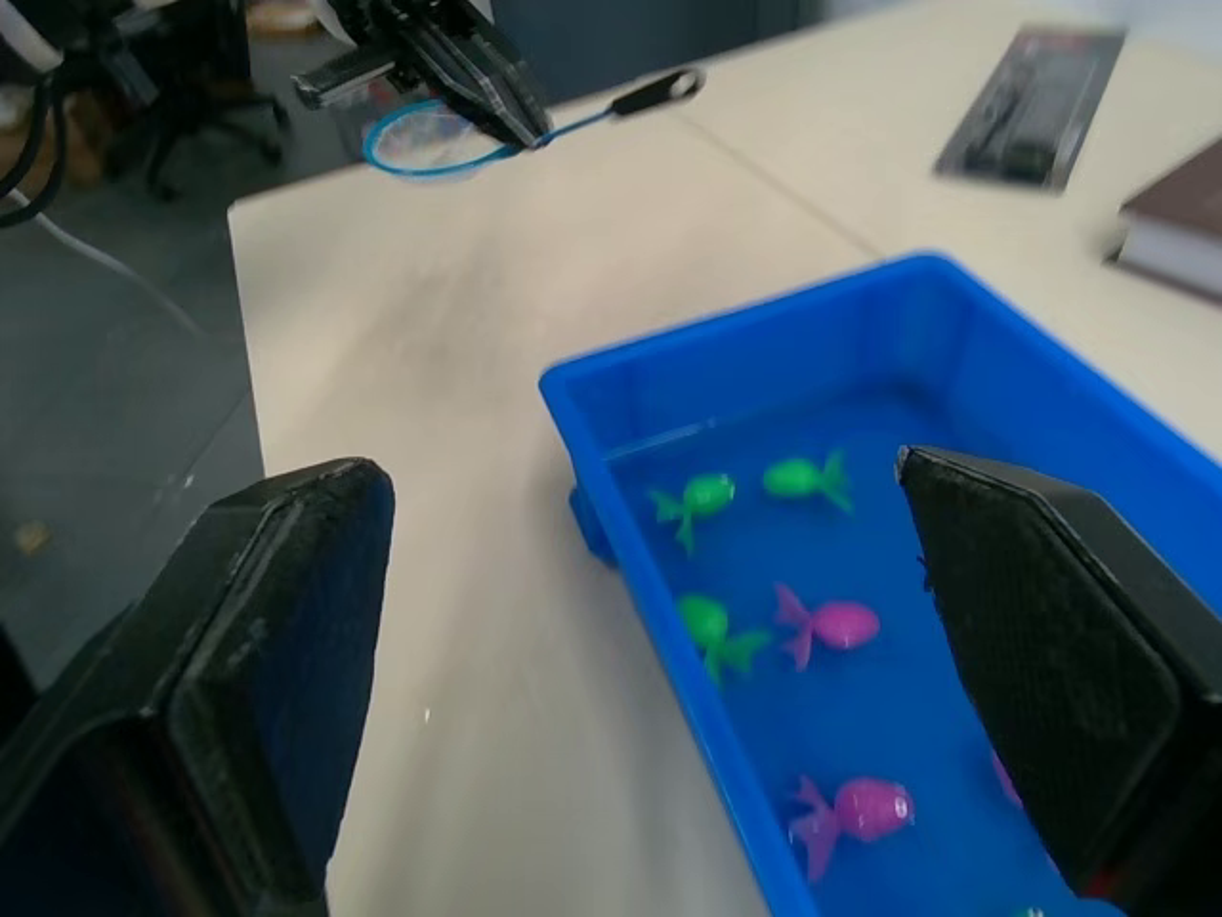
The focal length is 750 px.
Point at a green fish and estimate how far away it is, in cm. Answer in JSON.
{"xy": [711, 491], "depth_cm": 31.9}
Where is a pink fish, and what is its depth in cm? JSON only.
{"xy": [842, 625], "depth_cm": 26.1}
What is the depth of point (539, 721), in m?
0.272
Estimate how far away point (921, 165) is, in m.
0.542
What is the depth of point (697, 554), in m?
0.306
